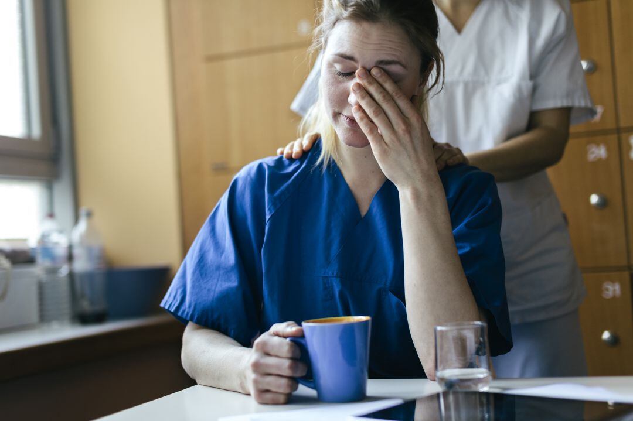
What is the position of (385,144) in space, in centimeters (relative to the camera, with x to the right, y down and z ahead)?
(11, -10, 104)

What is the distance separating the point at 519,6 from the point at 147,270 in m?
1.52

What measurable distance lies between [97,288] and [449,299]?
1.68 m

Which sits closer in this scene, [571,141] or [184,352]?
[184,352]

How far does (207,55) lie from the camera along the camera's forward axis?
2.50 meters

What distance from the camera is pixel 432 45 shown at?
119 centimetres

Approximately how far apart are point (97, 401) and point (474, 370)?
1.60 meters

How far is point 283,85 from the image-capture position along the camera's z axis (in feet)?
7.91

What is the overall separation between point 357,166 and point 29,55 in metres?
1.91

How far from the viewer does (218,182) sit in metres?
2.48

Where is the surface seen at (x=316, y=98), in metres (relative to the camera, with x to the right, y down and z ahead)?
(0.00, -0.26, 1.58)

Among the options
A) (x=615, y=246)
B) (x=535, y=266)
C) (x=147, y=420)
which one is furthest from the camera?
(x=615, y=246)

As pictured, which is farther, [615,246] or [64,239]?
[64,239]

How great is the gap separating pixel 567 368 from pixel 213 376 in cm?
82

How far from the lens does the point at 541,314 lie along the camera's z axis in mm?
1404

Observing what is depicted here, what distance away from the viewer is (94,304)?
2297mm

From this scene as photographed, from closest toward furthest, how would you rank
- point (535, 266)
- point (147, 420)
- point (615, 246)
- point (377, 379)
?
point (147, 420) → point (377, 379) → point (535, 266) → point (615, 246)

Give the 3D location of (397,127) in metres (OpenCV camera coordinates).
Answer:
(0.12, -0.13, 1.04)

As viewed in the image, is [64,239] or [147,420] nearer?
[147,420]

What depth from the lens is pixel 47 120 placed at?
8.63 ft

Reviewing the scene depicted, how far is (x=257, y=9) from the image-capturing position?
244cm

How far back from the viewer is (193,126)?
8.30ft

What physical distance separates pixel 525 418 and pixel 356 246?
1.56 feet
